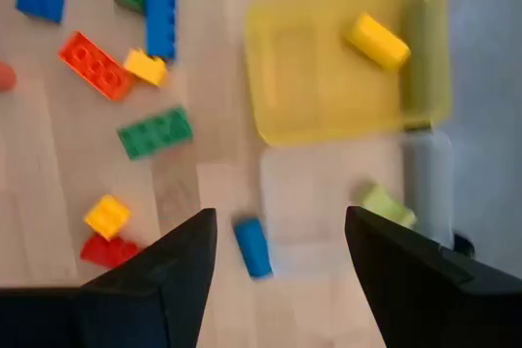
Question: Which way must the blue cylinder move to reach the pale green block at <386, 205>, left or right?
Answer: Right.

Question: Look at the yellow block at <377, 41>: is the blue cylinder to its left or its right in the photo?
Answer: Left.

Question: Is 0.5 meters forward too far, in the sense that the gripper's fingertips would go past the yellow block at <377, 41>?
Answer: Yes.

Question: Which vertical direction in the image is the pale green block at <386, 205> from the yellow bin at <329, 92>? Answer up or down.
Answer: Down.

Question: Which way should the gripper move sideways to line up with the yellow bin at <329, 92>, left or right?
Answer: Right.

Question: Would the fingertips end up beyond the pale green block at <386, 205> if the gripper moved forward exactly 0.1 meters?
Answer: No.

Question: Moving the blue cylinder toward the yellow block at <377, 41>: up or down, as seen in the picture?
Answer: Up.

